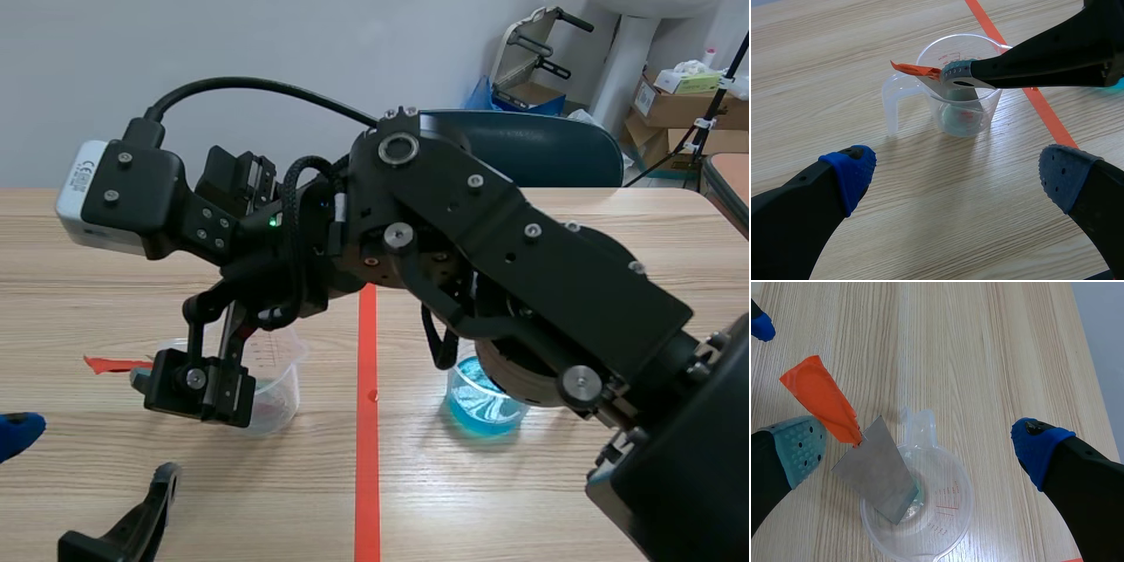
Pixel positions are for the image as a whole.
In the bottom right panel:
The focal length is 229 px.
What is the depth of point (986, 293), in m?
0.409
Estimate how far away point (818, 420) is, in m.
0.099
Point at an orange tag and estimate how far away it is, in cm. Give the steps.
Position in the image: (824, 401)
Opposite edges: (812, 414), (843, 394)
Size in the image = sqrt((843 - 812)**2 + (414 - 394)**2) = 37 px
Real size ~ 1.5 cm
Distance = focal length * real size / size in the image = 229 * 1.5 / 37 = 9.3 cm
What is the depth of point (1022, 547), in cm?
28.9
